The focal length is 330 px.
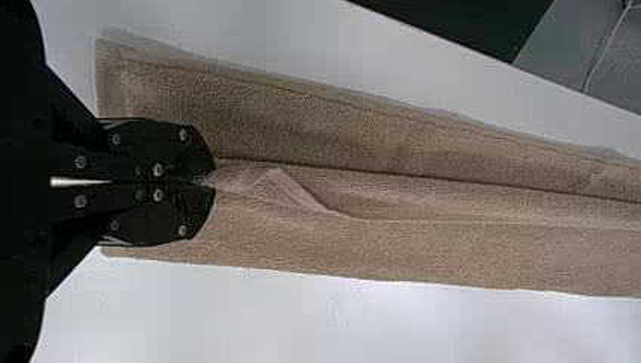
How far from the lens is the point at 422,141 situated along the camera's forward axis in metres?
0.25

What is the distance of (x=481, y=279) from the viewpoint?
0.36 meters

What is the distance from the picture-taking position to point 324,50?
19.6 cm

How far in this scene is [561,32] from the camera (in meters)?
1.13

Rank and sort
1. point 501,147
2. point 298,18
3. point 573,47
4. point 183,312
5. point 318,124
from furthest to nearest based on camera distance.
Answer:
point 573,47 > point 183,312 > point 501,147 > point 318,124 > point 298,18

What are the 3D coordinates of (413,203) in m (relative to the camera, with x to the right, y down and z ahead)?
(0.071, 0.019, 0.264)

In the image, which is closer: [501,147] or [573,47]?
[501,147]

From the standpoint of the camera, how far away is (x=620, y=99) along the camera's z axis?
1312 millimetres

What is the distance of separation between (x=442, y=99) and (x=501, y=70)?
4.3 centimetres

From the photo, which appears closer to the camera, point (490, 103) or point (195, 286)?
point (490, 103)

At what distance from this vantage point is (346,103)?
0.22m

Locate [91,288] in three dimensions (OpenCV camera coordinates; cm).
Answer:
(-19.5, 9.0, 27.2)

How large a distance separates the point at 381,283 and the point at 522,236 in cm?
15.3

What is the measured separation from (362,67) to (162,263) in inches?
8.67

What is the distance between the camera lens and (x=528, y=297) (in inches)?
15.91

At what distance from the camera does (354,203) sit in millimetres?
258

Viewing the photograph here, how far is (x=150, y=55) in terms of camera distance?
188 millimetres

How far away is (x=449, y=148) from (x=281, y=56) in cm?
14.6

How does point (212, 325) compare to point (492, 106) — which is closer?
point (492, 106)

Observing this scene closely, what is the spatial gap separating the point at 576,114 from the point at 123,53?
0.32 meters

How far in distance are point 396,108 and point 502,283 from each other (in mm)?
271

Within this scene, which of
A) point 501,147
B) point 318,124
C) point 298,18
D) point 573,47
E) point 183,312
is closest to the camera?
point 298,18

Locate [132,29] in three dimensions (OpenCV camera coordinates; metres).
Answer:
(-0.107, -0.083, 0.179)
